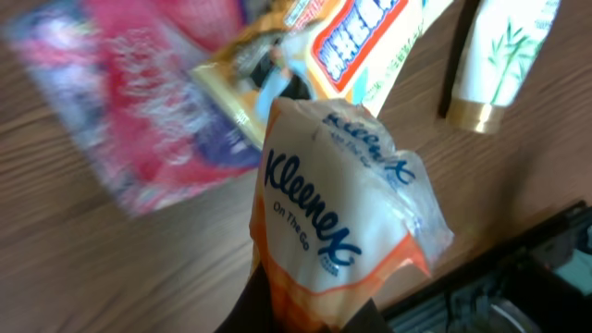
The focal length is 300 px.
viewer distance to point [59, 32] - 193 mm
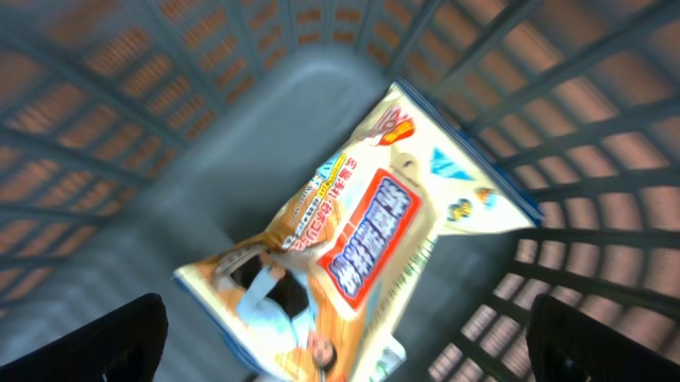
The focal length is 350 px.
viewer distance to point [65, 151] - 161 mm
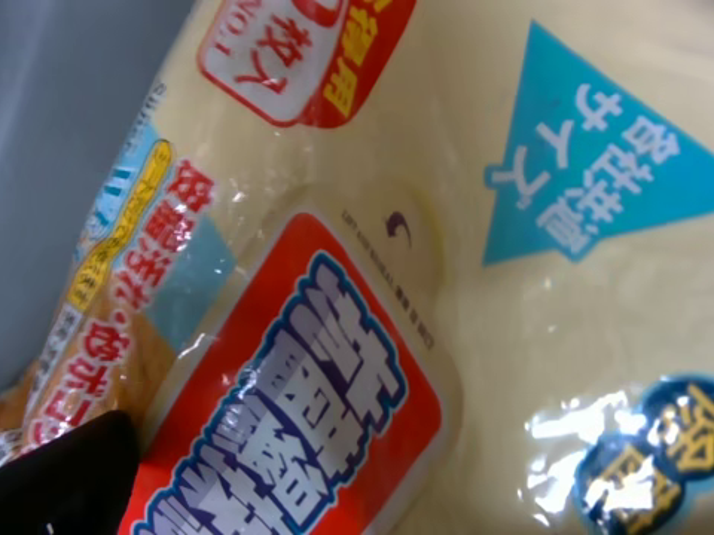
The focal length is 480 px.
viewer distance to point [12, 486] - 69 mm
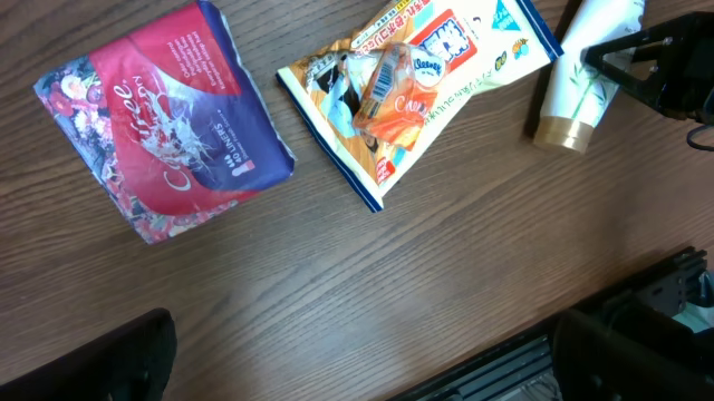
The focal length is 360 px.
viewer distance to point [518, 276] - 424 mm
